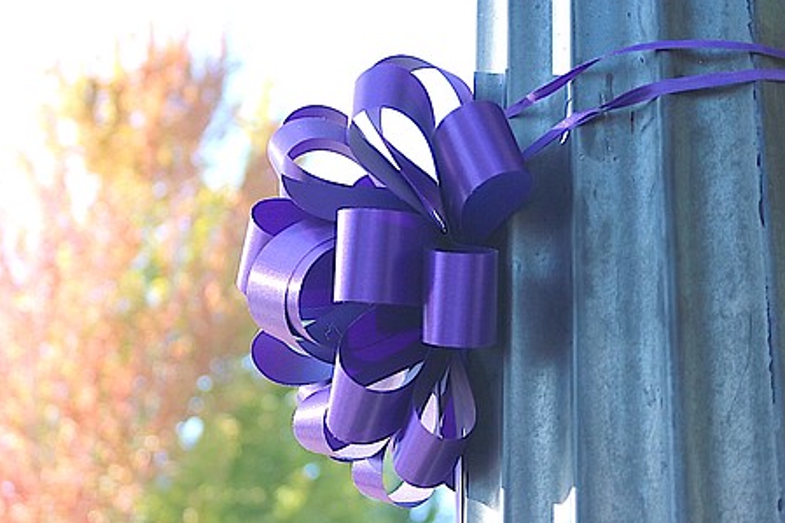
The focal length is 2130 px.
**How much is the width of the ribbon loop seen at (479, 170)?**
The ribbon loop seen at (479, 170): about 3.4 centimeters.

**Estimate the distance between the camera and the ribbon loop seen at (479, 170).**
It's 85.6 centimeters away.

